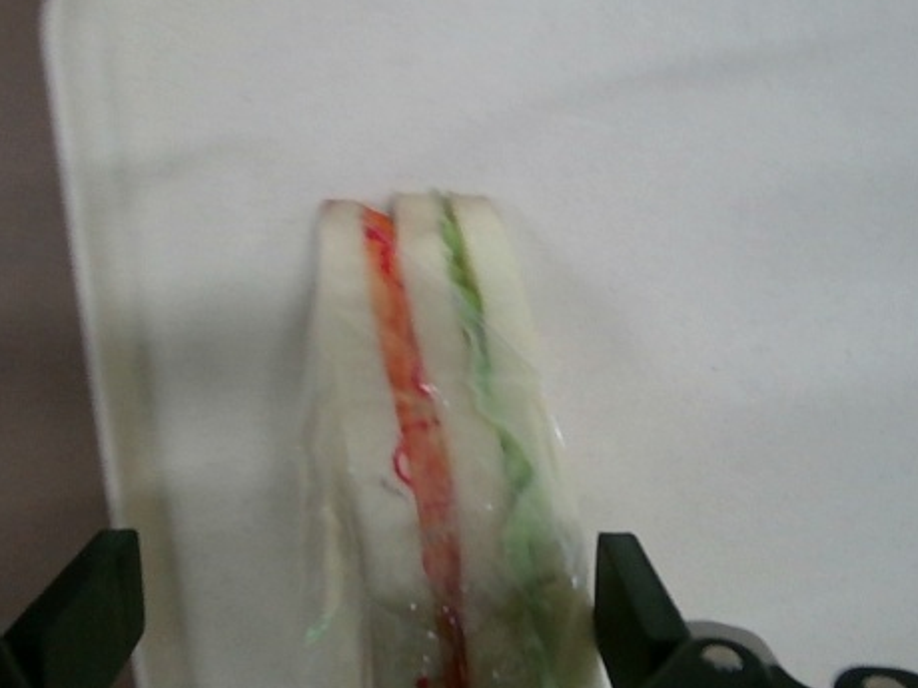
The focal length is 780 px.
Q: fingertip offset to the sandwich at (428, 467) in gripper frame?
1.1 cm right, 2.1 cm up, 1.0 cm back

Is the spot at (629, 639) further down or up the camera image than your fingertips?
down

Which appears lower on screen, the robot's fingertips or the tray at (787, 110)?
the robot's fingertips

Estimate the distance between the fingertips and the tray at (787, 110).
16.3 cm

